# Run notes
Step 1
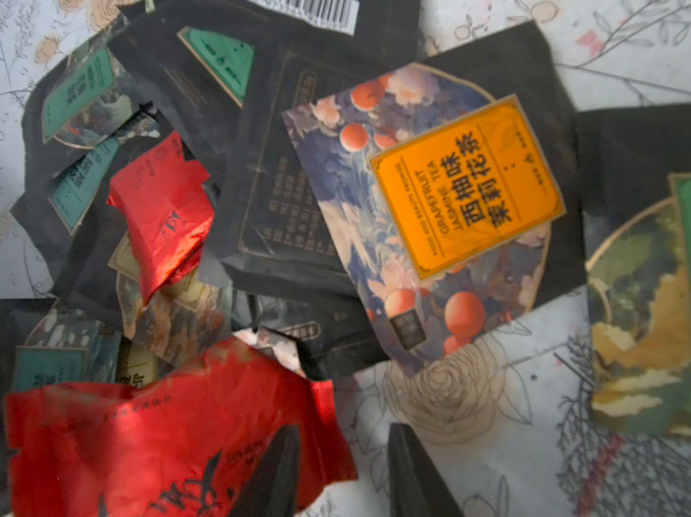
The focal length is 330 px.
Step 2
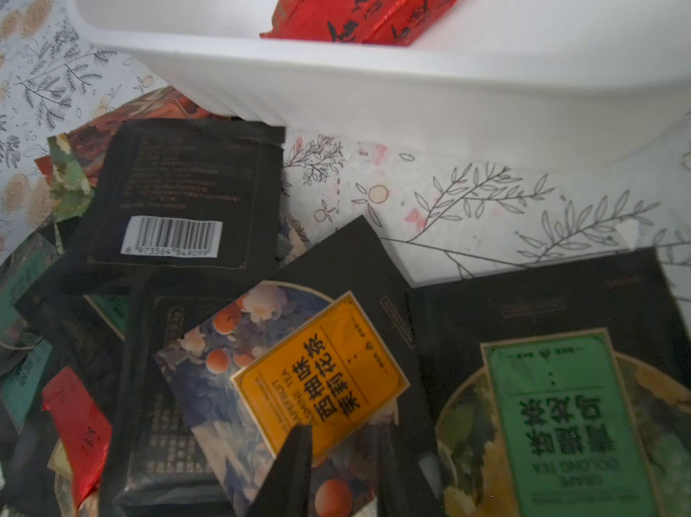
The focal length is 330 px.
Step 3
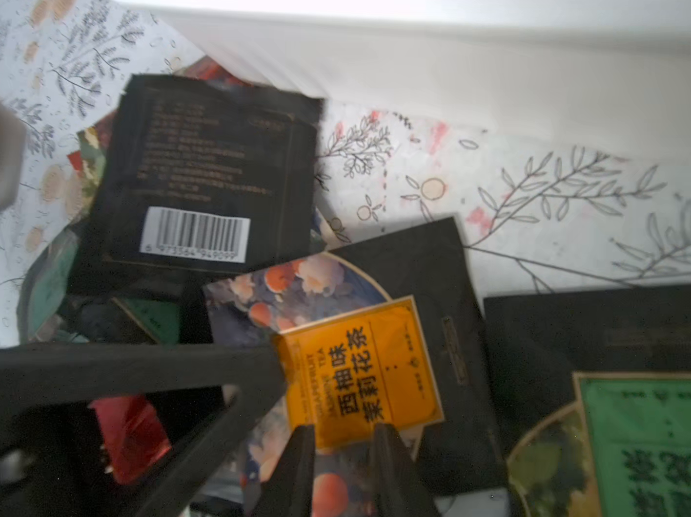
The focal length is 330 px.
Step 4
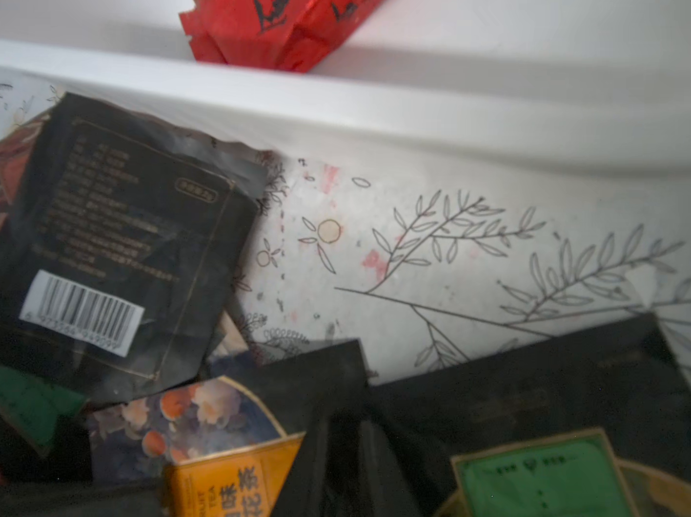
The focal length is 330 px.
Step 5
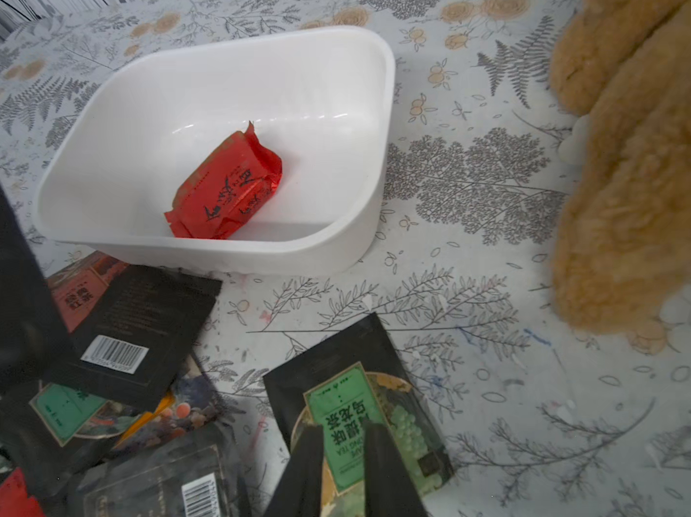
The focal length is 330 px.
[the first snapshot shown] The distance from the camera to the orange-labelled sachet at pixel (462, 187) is 9.8 cm.
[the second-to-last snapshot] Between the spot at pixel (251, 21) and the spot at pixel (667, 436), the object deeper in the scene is the spot at pixel (251, 21).
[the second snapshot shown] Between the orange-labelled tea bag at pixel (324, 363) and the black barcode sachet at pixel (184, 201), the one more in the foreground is the orange-labelled tea bag.
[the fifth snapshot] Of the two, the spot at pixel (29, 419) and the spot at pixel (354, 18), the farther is the spot at pixel (354, 18).
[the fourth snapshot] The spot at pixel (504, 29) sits 9.9 cm from the camera.
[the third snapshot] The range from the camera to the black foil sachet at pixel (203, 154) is 12.9 cm.
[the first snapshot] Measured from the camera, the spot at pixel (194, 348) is 12.8 cm away.
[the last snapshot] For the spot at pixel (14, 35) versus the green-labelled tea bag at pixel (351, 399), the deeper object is the spot at pixel (14, 35).
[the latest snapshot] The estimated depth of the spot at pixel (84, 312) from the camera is 23.1 cm.
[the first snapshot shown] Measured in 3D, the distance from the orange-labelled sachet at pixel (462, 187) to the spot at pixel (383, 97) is 3.5 cm.
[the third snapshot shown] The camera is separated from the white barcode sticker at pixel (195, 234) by 11.9 cm.
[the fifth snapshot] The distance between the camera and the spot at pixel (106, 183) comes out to 27.2 cm.
